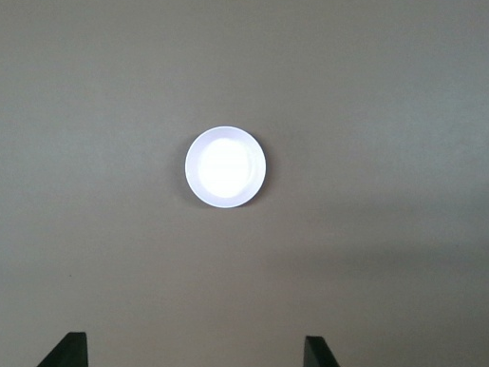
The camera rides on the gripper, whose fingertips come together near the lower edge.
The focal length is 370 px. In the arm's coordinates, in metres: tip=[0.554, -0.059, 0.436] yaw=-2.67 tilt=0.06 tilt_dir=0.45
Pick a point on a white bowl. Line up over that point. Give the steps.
White bowl: at (226, 166)
Spot straight below the gripper: (229, 233)
Gap right in the picture ~ -0.004 m
Gap up in the picture ~ 0.106 m
Picture right, in the arm's axes = (cos(yaw), sin(yaw)) = (cos(-2.67), sin(-2.67)) = (-0.891, -0.454)
Picture up, in the arm's axes = (-sin(yaw), cos(yaw)) = (0.454, -0.891)
Move = gap right * picture right + gap up * picture up = -0.004 * (-0.891, -0.454) + 0.106 * (0.454, -0.891) = (0.052, -0.093) m
Goal = tip + move = (0.554, -0.059) + (0.052, -0.093) = (0.606, -0.152) m
Distance to move = sqrt(0.052**2 + (-0.093)**2) = 0.107 m
Already lined up (within 0.02 m)? 0.107 >= 0.02, so no
